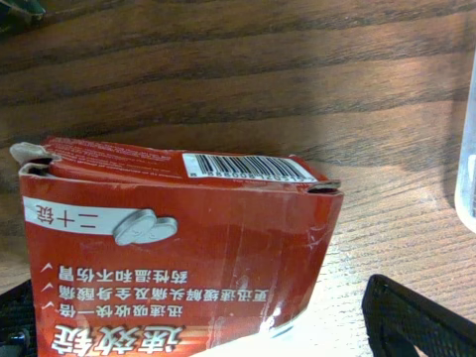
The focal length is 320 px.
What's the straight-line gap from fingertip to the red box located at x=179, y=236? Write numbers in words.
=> Thirty-seven millimetres
